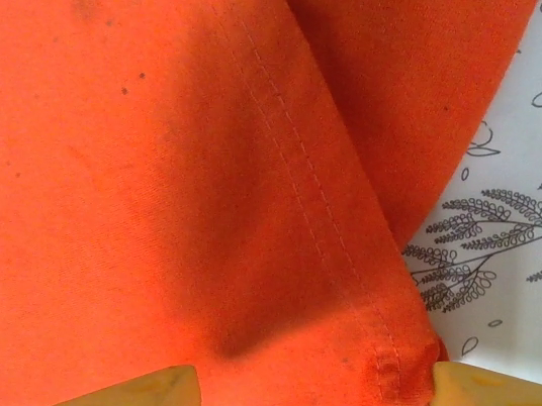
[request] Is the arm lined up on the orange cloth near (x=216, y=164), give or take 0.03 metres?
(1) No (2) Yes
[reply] (1)
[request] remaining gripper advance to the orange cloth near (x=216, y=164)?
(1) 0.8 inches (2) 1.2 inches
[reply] (2)
